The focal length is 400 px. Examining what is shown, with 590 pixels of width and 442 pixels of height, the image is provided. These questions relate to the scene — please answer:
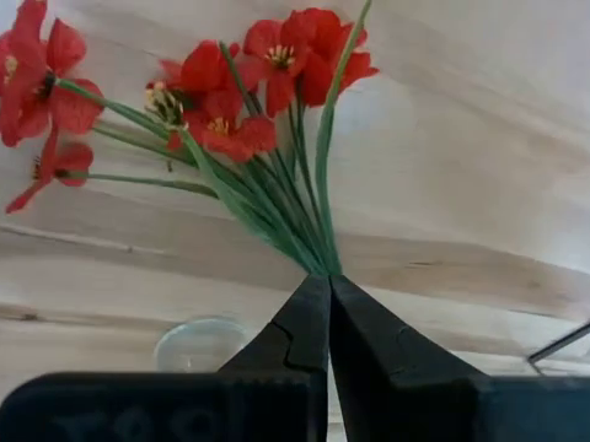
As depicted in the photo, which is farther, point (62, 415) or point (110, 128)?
point (110, 128)

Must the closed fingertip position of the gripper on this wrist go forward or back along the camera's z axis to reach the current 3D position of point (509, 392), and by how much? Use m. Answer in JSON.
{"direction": "back", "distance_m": 0.074}

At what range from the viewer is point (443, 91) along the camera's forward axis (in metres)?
0.18

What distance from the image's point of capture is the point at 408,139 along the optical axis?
0.631ft

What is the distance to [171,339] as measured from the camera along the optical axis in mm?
221

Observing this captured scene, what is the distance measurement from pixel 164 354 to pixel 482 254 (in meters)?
0.20

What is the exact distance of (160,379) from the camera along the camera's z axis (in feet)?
0.12

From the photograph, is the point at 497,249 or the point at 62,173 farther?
the point at 497,249

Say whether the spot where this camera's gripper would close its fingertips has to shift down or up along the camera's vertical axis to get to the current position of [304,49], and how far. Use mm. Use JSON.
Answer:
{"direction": "up", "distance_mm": 81}

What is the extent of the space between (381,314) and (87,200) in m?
0.14

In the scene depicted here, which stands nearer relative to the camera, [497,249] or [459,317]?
[497,249]

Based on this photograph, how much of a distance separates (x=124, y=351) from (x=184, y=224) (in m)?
0.09

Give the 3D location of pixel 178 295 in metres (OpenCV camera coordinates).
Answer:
(-0.061, 0.039, 0.207)

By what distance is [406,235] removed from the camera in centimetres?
22.5

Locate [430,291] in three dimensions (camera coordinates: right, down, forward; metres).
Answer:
(0.088, 0.046, 0.256)

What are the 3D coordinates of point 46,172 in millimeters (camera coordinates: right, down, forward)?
(-89, -17, 140)

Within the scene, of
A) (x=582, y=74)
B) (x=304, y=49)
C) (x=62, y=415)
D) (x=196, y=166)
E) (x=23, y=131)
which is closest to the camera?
(x=62, y=415)

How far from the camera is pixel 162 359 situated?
0.744ft

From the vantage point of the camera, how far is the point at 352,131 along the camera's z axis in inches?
7.20

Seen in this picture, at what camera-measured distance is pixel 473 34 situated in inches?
6.81

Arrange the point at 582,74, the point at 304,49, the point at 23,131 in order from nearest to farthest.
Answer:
the point at 23,131 < the point at 304,49 < the point at 582,74

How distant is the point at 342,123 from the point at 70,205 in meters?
0.12

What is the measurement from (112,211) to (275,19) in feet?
0.35

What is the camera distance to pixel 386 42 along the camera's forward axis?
0.17 metres

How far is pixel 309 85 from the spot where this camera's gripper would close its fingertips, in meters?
0.08

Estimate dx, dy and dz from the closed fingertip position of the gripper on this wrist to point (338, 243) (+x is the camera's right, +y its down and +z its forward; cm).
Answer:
(1.4, -0.8, 10.6)

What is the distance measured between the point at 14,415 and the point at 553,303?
13.71 inches
